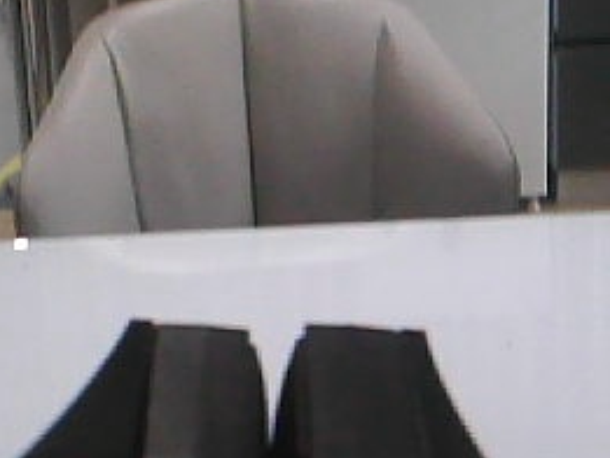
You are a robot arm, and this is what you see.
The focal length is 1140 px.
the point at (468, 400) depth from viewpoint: 621 millimeters
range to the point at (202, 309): 762 millimeters
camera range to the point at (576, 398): 618 millimeters
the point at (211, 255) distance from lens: 861 millimeters
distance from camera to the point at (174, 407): 100 millimeters
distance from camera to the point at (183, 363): 108 millimeters
